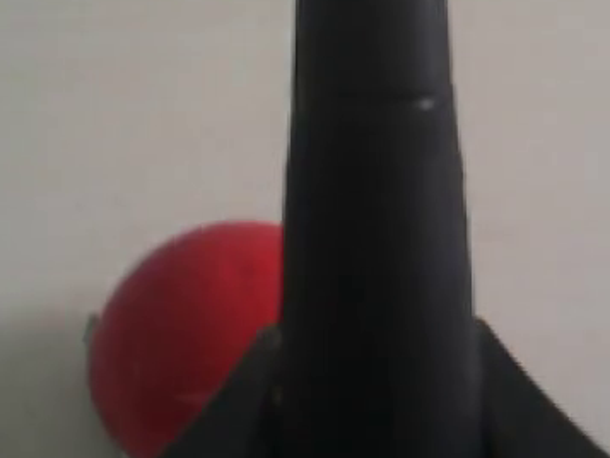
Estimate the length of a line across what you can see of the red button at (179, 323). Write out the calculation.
Real size ≈ 7.4 cm
Edges: (99, 418), (266, 221)
Size in the image = sqrt((266 - 99)^2 + (418 - 221)^2) = 258 px
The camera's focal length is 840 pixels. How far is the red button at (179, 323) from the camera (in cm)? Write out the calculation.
Depth = focal length * real size / size in the image = 840 * 7.4 / 258 = 24.1 cm
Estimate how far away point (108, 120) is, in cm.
38.6
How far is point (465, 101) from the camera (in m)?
0.410
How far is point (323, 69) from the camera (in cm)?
9.3
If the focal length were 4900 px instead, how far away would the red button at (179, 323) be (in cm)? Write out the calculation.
Depth = focal length * real size / size in the image = 4900 * 7.4 / 258 = 140.5 cm
